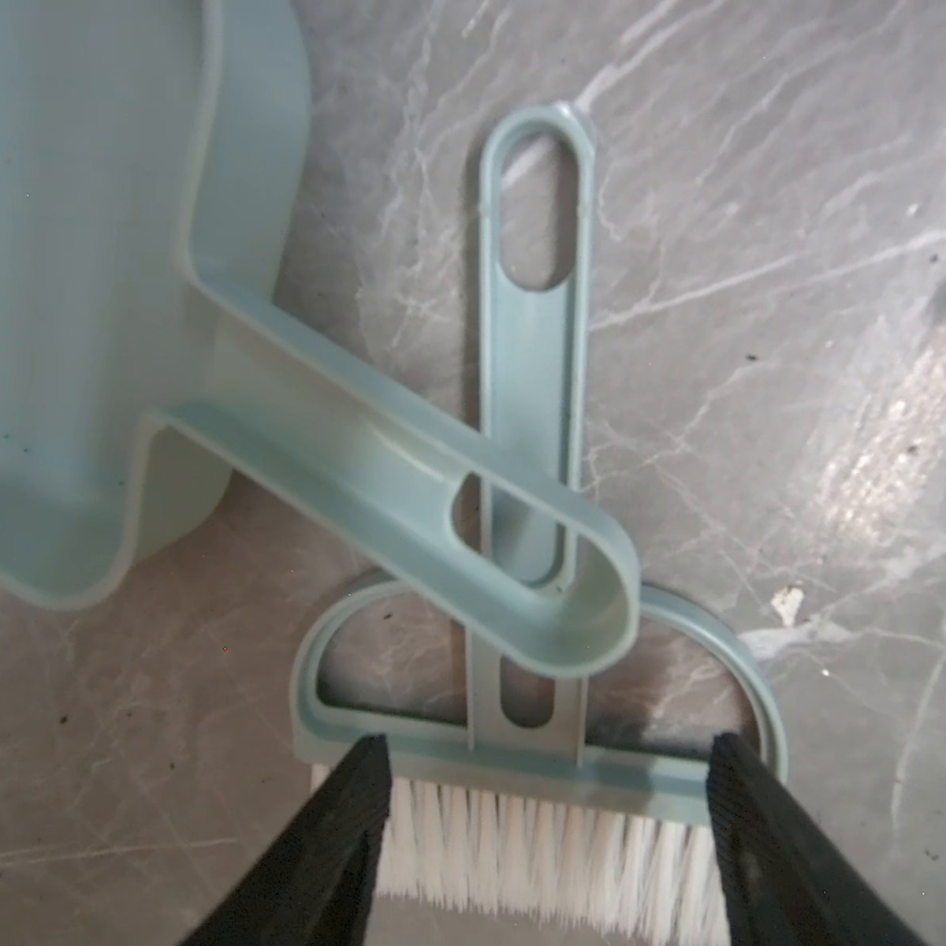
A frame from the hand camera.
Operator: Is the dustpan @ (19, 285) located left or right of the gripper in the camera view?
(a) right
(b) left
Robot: (b)
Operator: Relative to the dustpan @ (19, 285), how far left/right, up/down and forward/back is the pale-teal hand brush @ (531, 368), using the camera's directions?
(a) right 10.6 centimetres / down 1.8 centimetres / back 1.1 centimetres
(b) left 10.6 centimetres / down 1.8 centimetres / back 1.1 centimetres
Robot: (a)
